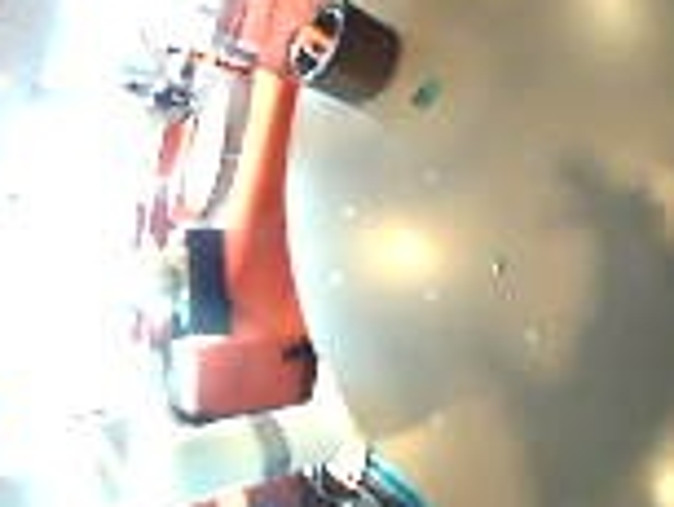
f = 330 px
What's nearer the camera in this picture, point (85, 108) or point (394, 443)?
The closer one is point (394, 443).
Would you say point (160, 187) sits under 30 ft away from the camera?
Yep.
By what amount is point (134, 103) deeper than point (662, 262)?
Estimated 13.0 ft.
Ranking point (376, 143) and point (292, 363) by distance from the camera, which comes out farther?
Probably point (292, 363).
